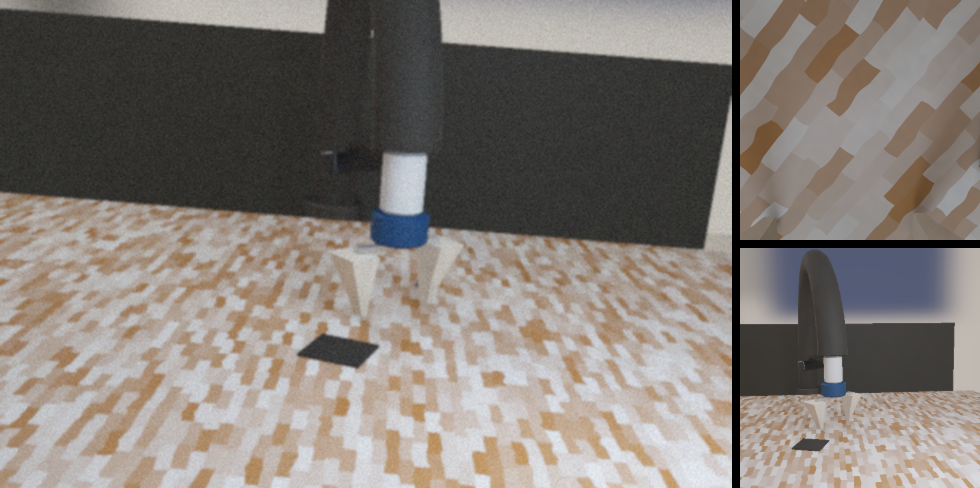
The photo places point column 965, row 36 at a depth of 11.8 centimetres.
From the lens, point column 793, row 235 is about 13.3 centimetres away.
The photo places point column 973, row 118 at a depth of 12.6 centimetres.
The actual distance between point column 950, row 122 and point column 944, row 156 is close to 1.9 centimetres.
Relative to the camera, point column 965, row 101 sits at a depth of 12.4 centimetres.
From where the picture was taken, point column 944, row 156 is about 13.0 centimetres away.
Point column 965, row 61 sits 12.0 centimetres from the camera.
In camera coordinates, point column 950, row 122 has a depth of 12.6 centimetres.
